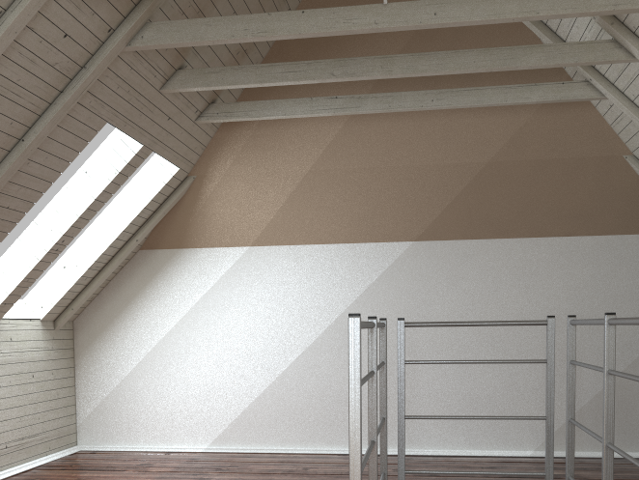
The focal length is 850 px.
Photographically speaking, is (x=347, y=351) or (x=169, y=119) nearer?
(x=169, y=119)

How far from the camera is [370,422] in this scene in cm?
299

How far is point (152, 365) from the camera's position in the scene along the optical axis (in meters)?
5.36

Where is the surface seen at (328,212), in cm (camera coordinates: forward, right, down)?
(519, 5, -15)

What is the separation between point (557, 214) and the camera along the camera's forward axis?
506 centimetres

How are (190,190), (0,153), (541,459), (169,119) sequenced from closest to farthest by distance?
(0,153) < (169,119) < (541,459) < (190,190)

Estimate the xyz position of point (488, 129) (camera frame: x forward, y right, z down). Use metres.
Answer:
(4.84, 0.91, -0.58)

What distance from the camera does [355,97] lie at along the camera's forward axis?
4.52m

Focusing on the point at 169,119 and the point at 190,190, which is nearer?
the point at 169,119

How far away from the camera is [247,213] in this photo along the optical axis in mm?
5238

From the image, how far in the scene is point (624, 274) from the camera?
5.07m

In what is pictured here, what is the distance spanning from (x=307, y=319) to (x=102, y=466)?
1531 millimetres

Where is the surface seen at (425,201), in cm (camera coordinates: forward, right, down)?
(509, 61, -21)

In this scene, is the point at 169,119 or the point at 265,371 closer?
the point at 169,119

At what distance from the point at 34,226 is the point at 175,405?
5.15 ft

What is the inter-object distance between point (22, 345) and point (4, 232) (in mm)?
1139

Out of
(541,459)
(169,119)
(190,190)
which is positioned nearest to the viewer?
(169,119)

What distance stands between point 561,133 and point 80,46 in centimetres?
269

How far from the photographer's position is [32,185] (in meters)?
3.71

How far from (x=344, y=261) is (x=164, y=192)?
115 centimetres

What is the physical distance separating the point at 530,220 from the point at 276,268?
153 centimetres

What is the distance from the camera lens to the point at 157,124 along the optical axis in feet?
14.1

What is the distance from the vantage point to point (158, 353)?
5363 mm
